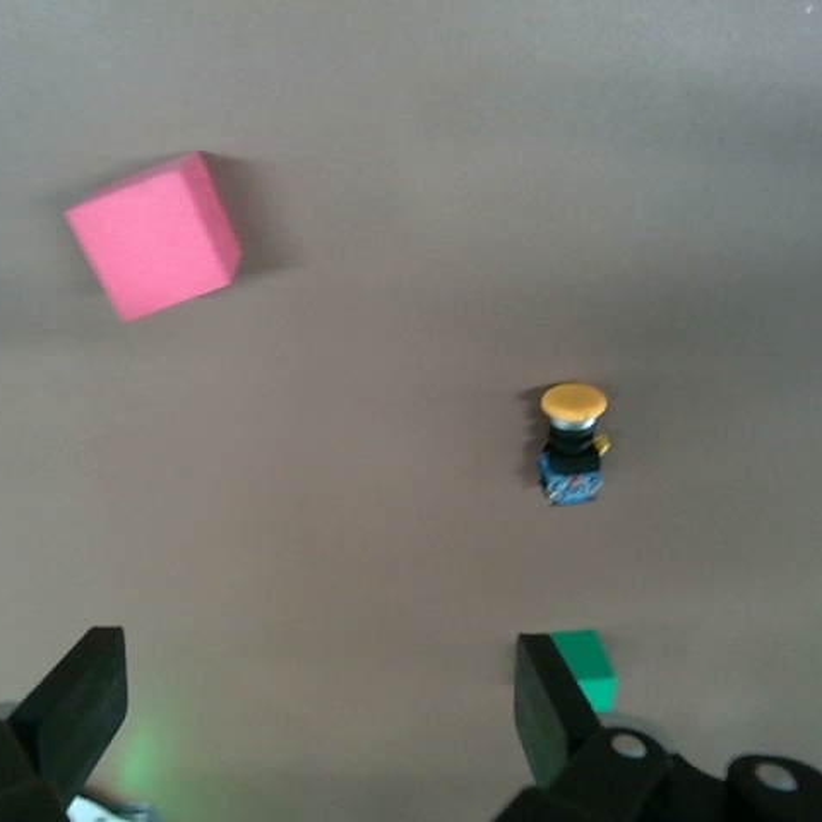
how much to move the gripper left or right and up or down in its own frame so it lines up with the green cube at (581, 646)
18.7cm to the right and 15.6cm down.
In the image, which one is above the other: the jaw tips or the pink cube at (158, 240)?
The pink cube at (158, 240).
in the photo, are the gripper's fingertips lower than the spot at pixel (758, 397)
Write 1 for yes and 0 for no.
1.
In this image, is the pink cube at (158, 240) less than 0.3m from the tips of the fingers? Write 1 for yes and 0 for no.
1
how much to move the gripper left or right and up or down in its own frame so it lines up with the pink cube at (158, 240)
8.8cm to the left and 13.3cm up.
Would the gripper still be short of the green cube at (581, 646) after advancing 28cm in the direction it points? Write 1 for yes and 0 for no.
1
